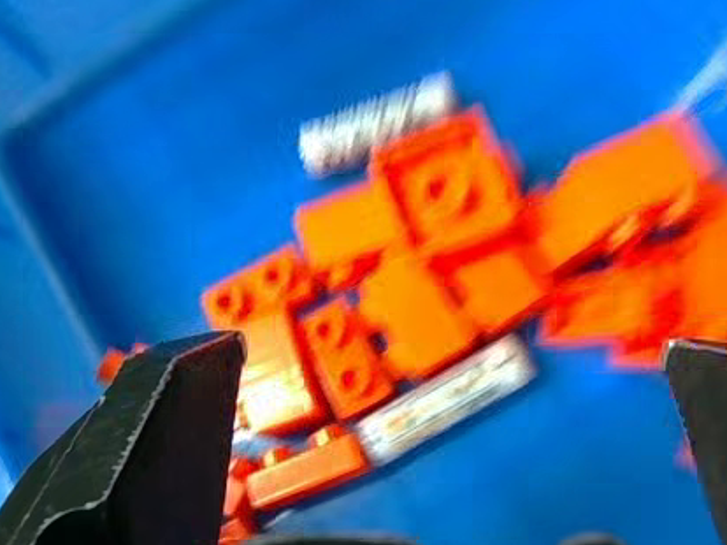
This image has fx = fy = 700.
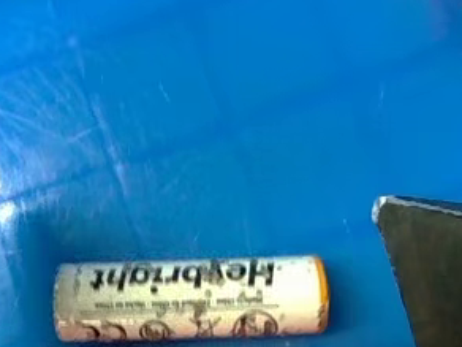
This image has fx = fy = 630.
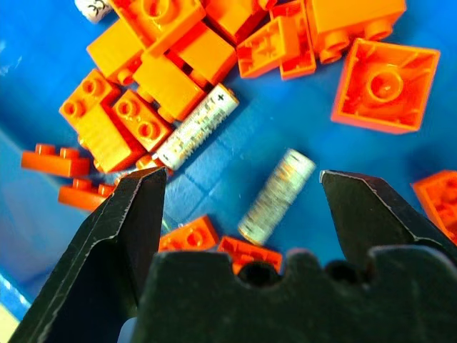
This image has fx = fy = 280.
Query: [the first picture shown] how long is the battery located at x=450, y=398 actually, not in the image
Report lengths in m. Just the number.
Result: 0.048
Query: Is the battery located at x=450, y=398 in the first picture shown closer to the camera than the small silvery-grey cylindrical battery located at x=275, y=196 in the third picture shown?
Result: no
